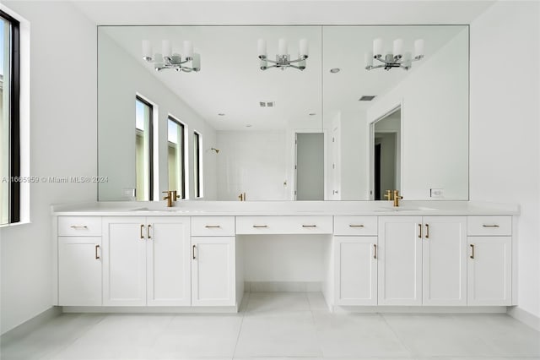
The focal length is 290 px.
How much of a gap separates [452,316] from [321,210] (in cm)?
132

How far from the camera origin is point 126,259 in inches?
89.0

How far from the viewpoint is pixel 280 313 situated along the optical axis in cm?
234

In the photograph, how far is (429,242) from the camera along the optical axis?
2.26m

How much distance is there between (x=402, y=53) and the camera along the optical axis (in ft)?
8.71

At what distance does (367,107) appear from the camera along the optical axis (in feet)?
9.02

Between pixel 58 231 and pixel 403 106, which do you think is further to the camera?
pixel 403 106

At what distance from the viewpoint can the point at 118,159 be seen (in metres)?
2.85

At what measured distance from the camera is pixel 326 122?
2.73m

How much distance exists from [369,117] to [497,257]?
1522mm

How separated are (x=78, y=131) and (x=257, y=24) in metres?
1.87

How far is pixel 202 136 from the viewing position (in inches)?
112

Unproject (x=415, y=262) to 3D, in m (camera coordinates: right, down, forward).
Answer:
(1.13, 0.64, 2.25)

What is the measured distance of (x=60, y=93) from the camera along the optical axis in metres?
2.34

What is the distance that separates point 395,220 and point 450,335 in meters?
0.84

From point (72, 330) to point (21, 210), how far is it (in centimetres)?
93

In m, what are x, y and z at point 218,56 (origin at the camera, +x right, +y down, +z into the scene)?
(-0.49, -1.16, 2.73)

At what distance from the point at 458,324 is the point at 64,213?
3.10m

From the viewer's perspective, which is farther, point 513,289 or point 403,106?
point 403,106

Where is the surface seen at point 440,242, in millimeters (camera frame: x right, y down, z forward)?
(1318, 487, 2256)
